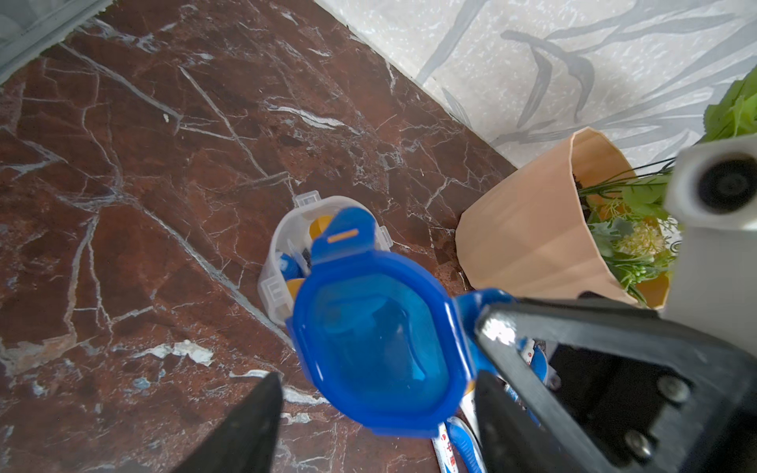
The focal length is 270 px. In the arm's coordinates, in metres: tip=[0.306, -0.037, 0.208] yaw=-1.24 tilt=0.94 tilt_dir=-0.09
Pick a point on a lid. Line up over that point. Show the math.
Lid: pixel (374, 324)
Where the gripper would land: (276, 358)
Offset right in the picture ≈ 0.003 m
Offset up in the picture ≈ 0.020 m
Picture right, in the arm's axes = (cos(yaw), sin(yaw)) = (cos(-1.24), sin(-1.24)) = (0.325, -0.946)
Picture up, in the arm's axes = (-sin(yaw), cos(yaw)) = (0.946, 0.325)
Move = offset right · picture right + offset up · picture up = 0.003 · (0.325, -0.946) + 0.020 · (0.946, 0.325) = (0.020, 0.004) m
New position = tip + move = (0.306, -0.037) + (0.020, 0.004) = (0.326, -0.033) m
Distance to move = √(0.020² + 0.004²) = 0.02040 m
Lined up to begin with (within 0.02 m)? 0.02040 ≥ 0.02, so no
